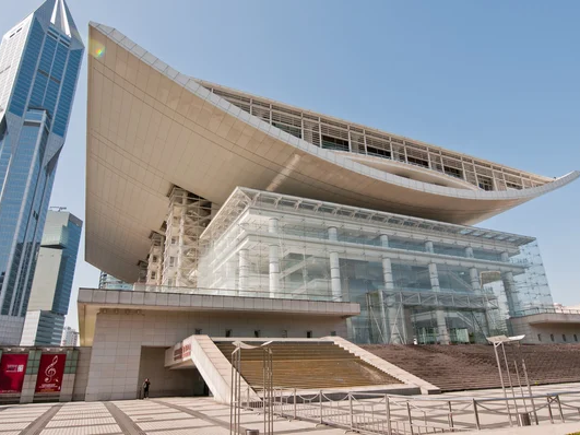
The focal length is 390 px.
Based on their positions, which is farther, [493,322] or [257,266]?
[493,322]

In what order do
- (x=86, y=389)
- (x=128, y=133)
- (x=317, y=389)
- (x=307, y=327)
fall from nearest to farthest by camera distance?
(x=317, y=389)
(x=86, y=389)
(x=307, y=327)
(x=128, y=133)

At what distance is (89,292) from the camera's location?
18.6 m

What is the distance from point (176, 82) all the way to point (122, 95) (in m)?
4.18

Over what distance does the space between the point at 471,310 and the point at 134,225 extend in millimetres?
34539

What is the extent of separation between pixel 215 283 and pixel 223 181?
761 centimetres

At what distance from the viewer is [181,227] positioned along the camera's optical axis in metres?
32.8

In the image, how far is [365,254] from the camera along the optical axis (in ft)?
88.6

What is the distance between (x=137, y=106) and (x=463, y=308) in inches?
1047

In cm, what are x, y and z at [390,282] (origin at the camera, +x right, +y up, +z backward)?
(702, -454, -2664)

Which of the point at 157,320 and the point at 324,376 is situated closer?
the point at 324,376

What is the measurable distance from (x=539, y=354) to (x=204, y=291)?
1913cm

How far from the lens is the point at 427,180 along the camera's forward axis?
3609 cm

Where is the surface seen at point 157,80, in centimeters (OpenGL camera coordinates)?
(-767, 797, -2268)

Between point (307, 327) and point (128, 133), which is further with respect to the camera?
point (128, 133)

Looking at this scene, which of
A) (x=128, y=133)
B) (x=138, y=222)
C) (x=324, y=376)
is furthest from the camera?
(x=138, y=222)

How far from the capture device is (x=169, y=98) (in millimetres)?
23430

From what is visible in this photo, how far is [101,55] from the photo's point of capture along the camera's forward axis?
22.3m

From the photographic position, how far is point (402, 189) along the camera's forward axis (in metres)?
29.7

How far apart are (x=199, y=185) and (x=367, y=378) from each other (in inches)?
812

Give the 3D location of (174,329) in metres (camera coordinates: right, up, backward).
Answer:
(-6.14, -5.95, -20.69)

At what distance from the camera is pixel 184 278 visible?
33315mm

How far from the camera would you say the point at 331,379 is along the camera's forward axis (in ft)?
46.1
